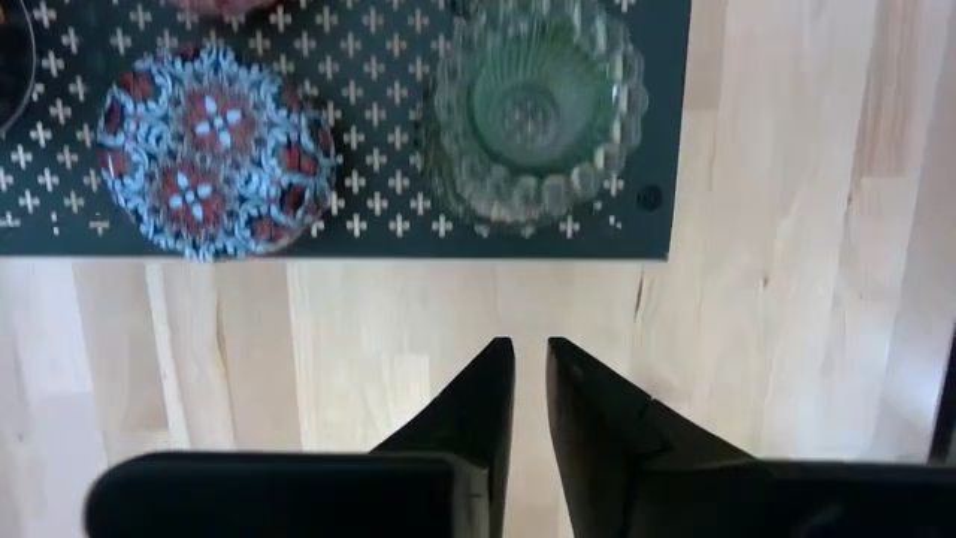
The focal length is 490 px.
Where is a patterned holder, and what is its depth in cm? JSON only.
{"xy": [217, 157], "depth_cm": 13.7}
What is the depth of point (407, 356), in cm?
33.8
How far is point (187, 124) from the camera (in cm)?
13.5
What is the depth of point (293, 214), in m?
0.143
